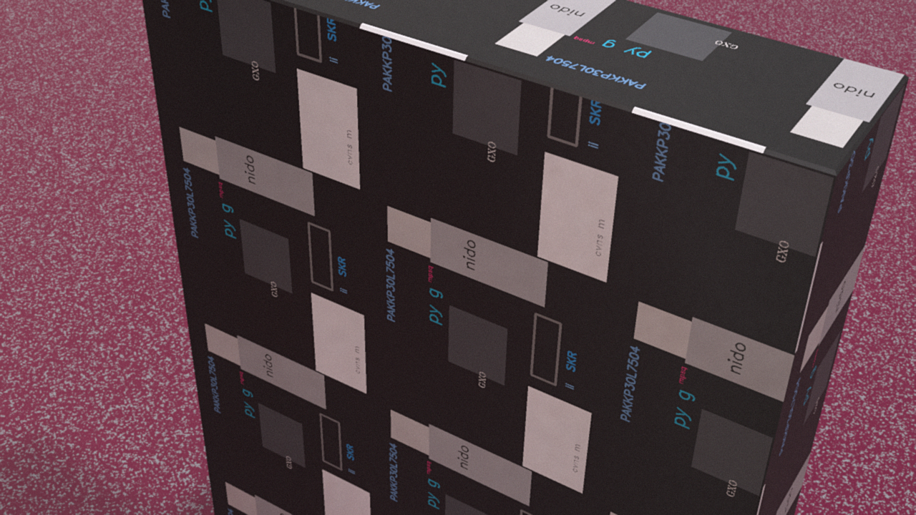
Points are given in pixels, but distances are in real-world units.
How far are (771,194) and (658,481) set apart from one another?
0.334ft

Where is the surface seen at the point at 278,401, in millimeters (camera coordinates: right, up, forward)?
(-62, -50, 428)

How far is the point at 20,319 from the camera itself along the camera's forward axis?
657mm

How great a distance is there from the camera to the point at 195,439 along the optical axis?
1.929 ft

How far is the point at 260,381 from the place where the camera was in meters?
0.427

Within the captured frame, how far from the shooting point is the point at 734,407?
0.317m

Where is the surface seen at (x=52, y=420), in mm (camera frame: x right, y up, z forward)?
(-194, -78, 596)

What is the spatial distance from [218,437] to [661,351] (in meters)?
0.204

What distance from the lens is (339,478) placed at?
431 mm

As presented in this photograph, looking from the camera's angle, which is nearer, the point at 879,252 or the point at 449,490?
the point at 449,490

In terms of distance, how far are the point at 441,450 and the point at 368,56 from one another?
0.133 metres

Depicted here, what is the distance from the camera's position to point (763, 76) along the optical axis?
303mm

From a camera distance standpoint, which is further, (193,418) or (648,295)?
(193,418)

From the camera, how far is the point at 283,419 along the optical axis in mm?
432

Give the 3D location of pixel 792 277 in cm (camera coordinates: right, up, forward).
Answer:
(7.7, -0.5, 28.7)

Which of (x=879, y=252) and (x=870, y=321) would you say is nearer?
(x=870, y=321)

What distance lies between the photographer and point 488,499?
15.40 inches

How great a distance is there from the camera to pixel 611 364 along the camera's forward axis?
33.3cm

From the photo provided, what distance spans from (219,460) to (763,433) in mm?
230

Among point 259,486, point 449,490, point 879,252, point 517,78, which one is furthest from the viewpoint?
point 879,252

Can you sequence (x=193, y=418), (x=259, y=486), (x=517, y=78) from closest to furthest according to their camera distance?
1. (x=517, y=78)
2. (x=259, y=486)
3. (x=193, y=418)

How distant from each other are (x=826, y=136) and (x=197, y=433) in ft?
1.278

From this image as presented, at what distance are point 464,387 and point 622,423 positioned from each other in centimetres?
5.3
